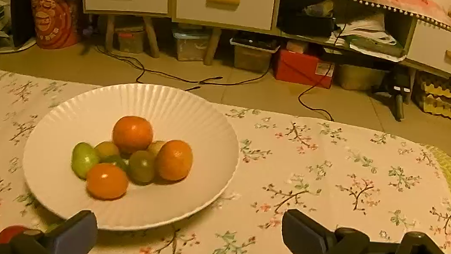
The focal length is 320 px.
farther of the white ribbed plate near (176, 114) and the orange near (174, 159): the white ribbed plate
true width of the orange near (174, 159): 3.4 cm
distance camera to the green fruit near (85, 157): 28.7 cm
